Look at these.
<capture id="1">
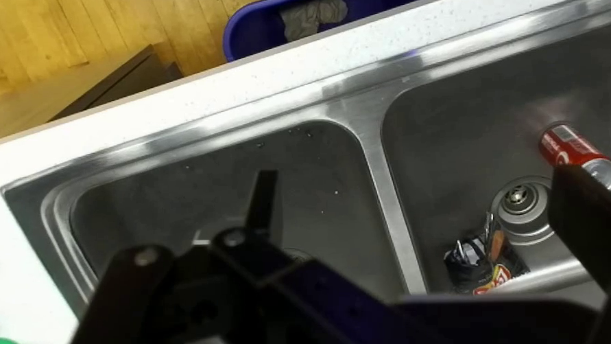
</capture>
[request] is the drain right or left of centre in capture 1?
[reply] right
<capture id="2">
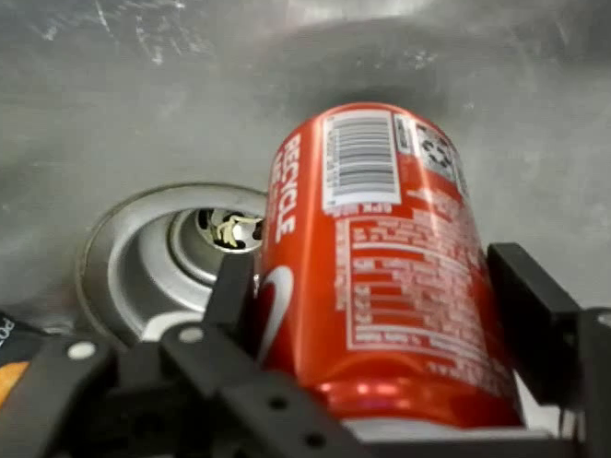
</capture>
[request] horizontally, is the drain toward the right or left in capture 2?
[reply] left
